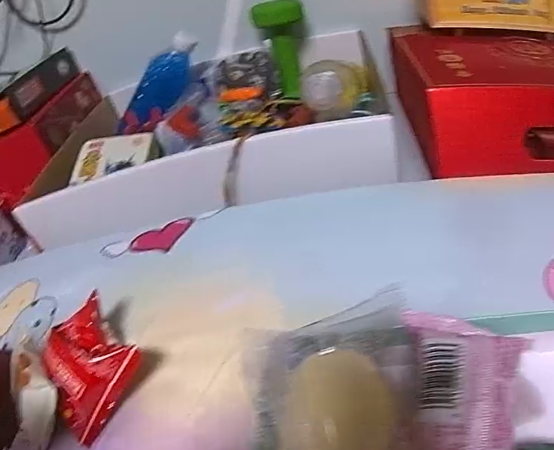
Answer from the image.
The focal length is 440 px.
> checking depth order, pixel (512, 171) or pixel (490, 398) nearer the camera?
pixel (490, 398)
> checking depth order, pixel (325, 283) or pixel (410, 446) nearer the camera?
pixel (410, 446)
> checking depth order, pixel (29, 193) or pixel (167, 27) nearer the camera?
pixel (29, 193)
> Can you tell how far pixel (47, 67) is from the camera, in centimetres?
59.0 centimeters
